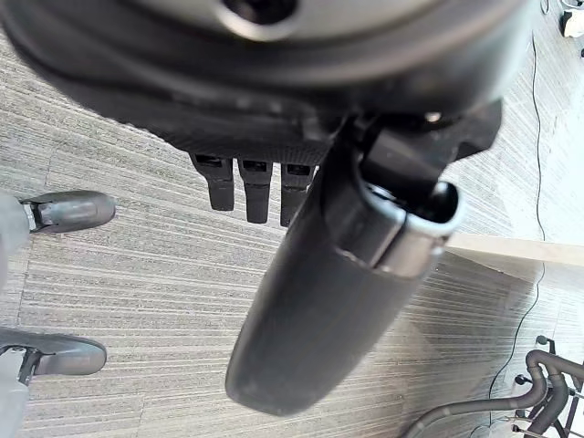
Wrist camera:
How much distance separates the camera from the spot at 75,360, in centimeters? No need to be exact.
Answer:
Around 52cm
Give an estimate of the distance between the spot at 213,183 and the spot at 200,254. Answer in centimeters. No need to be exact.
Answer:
Around 55cm
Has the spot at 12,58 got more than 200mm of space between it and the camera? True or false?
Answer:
True
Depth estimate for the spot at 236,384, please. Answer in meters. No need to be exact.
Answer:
Around 0.08m
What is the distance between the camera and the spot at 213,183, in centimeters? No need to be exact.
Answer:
Around 14cm
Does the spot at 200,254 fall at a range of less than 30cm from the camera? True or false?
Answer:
False
